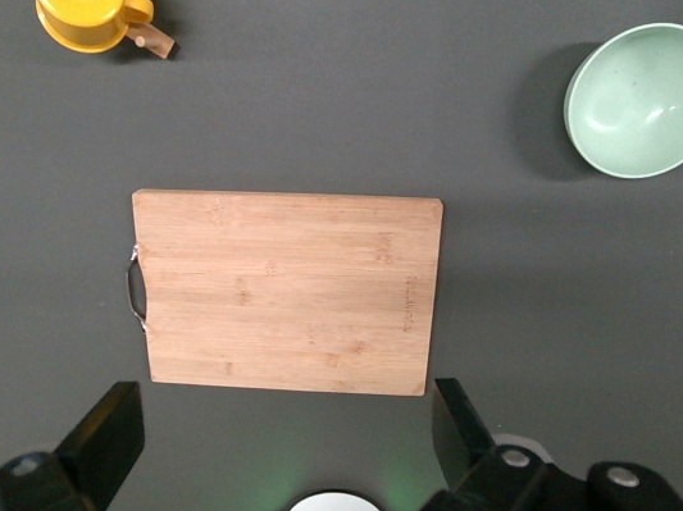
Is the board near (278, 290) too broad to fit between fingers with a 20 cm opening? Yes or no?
yes
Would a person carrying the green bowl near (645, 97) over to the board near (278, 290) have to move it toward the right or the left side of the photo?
left
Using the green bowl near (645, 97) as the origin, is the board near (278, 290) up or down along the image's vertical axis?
down
